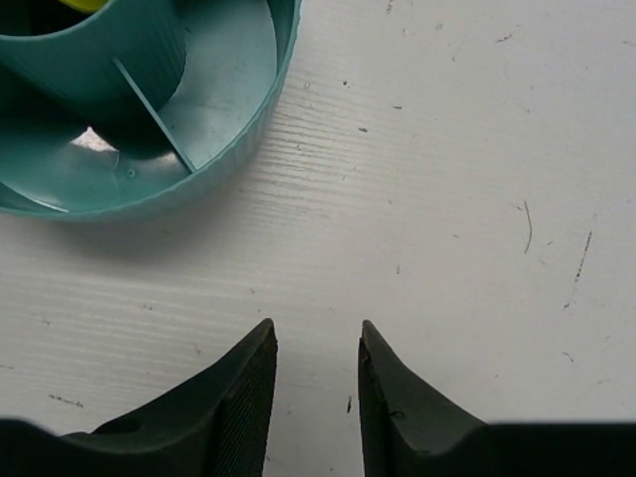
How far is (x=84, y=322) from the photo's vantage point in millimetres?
250

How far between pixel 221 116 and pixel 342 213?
76 mm

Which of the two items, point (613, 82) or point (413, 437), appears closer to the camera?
point (413, 437)

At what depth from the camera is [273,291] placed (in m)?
0.26

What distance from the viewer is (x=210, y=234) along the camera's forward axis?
259 mm

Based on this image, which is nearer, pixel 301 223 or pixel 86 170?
pixel 86 170

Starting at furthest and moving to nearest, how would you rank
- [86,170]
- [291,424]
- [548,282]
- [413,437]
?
[548,282] > [291,424] > [86,170] > [413,437]

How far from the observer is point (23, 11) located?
174mm

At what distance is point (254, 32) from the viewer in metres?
0.24

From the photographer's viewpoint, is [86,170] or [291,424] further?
[291,424]

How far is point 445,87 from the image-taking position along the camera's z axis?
0.28 meters

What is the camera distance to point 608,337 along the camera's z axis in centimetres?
28.8

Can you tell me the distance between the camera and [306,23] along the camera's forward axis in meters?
0.27

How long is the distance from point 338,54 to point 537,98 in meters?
0.11

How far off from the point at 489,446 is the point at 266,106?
149mm

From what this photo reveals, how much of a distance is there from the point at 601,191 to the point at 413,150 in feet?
0.37

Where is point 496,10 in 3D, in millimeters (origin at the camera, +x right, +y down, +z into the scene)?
(95, -121, 281)

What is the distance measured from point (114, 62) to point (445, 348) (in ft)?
0.67

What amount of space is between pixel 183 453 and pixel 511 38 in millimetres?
283

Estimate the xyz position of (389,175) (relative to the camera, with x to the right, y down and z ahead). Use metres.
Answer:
(0.037, -0.032, 0.272)

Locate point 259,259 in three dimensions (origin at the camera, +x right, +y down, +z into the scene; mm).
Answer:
(-29, 11, 262)

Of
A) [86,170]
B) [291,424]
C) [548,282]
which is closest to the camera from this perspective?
[86,170]

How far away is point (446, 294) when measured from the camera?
275 mm
